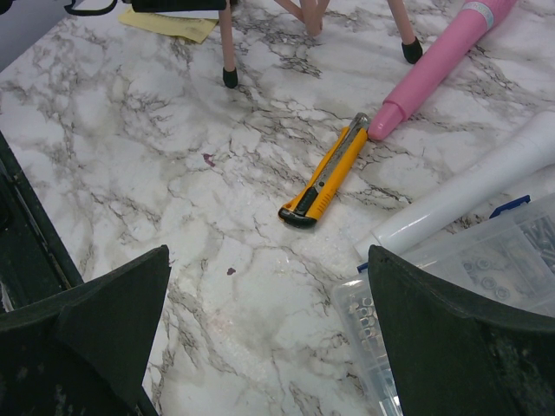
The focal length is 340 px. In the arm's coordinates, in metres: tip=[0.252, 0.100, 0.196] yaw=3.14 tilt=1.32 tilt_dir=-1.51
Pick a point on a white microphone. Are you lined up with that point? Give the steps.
White microphone: pixel (468, 195)
Where the gripper would land if it went straight down: (327, 314)
Offset right in the image ≈ 0.132 m
Offset up in the image ≈ 0.085 m
Image right, in the arm's axes = (cos(yaw), sin(yaw)) = (cos(3.14), sin(3.14)) = (-1.000, 0.002)
Image up, in the arm's axes = (-sin(yaw), cos(yaw)) = (-0.002, -1.000)
Move = offset right × image right + offset up × image up = 0.132 × (-1.000, 0.002) + 0.085 × (-0.002, -1.000) = (-0.132, -0.085) m
New position = tip + move = (0.252, 0.100) + (-0.132, -0.085) = (0.120, 0.015) m
Distance to move = √((-0.132)² + (-0.085)²) = 0.157 m
Lined up (within 0.02 m)? 0.157 ≥ 0.02, so no
